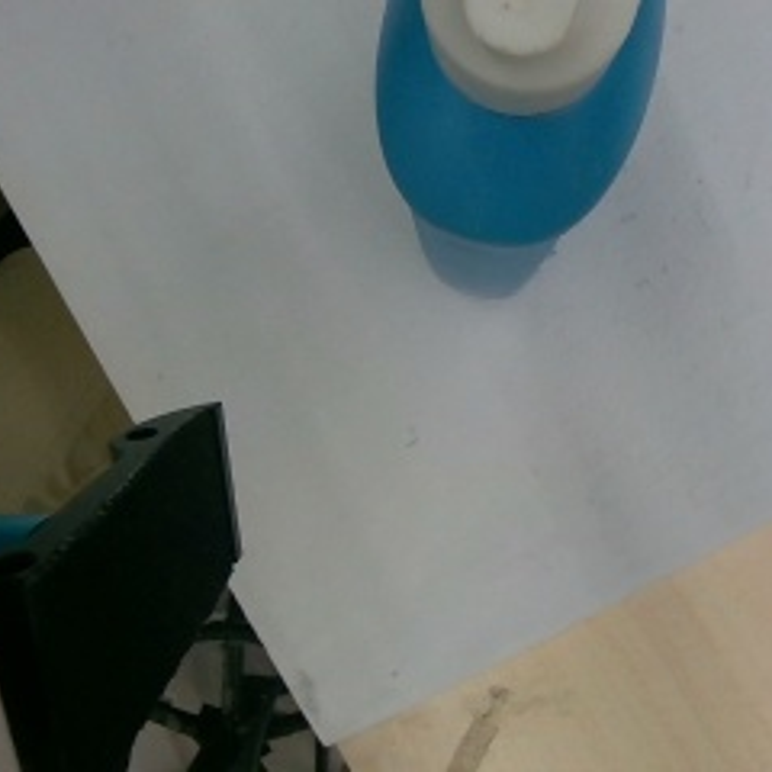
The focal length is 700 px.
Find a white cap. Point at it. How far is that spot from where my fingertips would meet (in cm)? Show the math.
Where the fingertips would meet: pixel (533, 426), depth ≈ 11.2 cm
White cap: pixel (496, 56), depth ≈ 10.1 cm
Ahead = object depth - fingertip depth = 10.1 - 11.2 = -1.1 cm
Right of the fingertips ≈ -0.6 cm
Down from the fingertips ≈ -5.4 cm
Total distance = √(ahead² + right² + down²) = √((-1.1)² + (-0.6)² + (-5.4)²) = 5.5 cm
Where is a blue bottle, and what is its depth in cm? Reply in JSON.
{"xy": [506, 136], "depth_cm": 12.1}
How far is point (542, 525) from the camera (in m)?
0.301
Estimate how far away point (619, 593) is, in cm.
30.4
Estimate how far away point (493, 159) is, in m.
0.125
